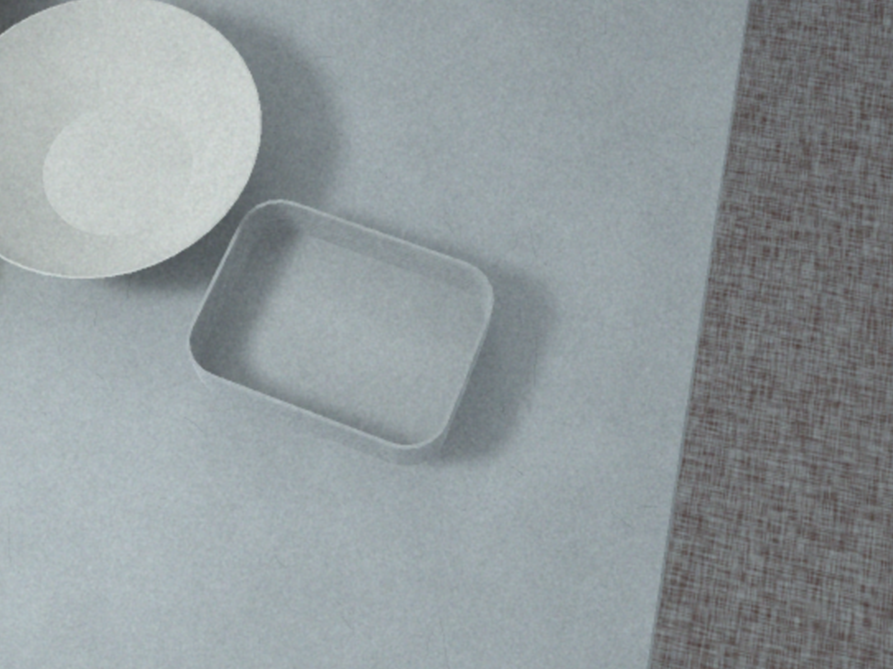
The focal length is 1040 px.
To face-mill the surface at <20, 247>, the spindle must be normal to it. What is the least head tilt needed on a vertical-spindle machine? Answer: 44°
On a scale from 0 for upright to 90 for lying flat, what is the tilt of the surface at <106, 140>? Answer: 90°
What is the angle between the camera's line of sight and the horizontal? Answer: 68°
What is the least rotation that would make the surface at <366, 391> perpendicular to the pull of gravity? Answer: 0°
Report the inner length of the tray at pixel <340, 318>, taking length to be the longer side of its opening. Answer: 13 cm
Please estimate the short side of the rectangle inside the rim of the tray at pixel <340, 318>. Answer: 10 cm
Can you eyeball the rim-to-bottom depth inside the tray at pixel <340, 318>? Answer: 3 cm
